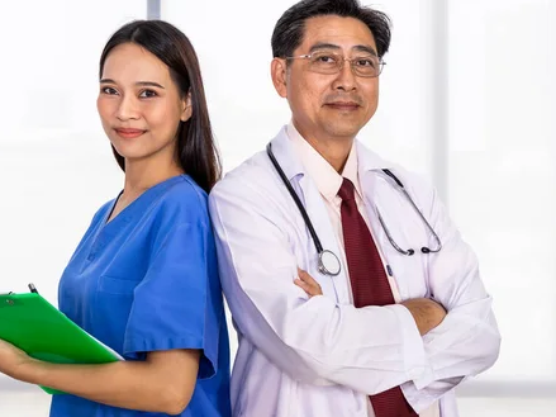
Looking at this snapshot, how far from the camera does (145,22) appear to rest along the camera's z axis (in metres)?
1.79

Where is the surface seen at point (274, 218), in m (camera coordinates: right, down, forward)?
(-0.01, 0.02, 1.75)

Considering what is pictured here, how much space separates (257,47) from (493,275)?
127 cm

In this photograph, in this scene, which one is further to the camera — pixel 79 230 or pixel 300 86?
pixel 79 230

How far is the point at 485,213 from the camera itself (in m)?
3.65

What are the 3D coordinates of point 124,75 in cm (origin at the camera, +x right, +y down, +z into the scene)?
(-29, -25, 175)

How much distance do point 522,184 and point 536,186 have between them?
0.05 metres

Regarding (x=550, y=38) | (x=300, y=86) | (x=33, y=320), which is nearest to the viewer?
(x=33, y=320)

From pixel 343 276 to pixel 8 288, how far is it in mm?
2268

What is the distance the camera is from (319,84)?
1.88 meters

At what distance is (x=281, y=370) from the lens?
1.73m

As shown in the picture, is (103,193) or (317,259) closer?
(317,259)

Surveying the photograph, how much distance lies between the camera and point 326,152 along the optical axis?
1.94 meters

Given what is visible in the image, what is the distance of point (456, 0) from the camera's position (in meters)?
3.66

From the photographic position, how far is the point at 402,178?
6.70ft

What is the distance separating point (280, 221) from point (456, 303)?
0.39 meters

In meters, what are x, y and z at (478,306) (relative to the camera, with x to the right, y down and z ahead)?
(0.39, 0.19, 1.86)

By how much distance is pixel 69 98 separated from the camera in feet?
12.1

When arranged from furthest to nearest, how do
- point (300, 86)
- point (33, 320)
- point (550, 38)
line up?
point (550, 38) > point (300, 86) > point (33, 320)

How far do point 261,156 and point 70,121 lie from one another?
197 centimetres

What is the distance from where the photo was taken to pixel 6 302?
1.49 m

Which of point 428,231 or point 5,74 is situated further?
point 5,74

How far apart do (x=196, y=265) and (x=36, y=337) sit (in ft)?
0.99
